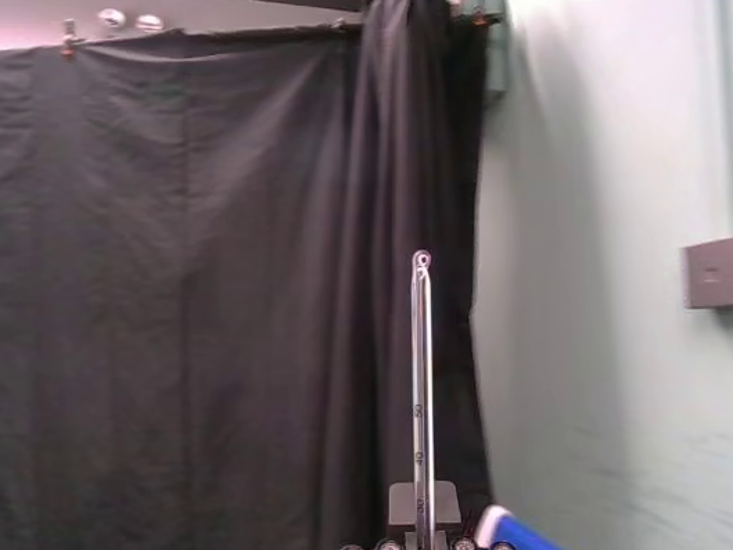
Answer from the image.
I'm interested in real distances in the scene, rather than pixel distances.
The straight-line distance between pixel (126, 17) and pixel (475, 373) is 2434 mm.
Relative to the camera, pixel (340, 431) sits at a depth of 1046 mm.
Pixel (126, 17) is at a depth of 2597 mm.
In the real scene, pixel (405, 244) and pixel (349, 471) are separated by 446 mm, point to point.
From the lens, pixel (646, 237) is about 847 mm away.
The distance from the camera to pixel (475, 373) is 1091 mm.
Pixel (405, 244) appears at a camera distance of 1016 mm.
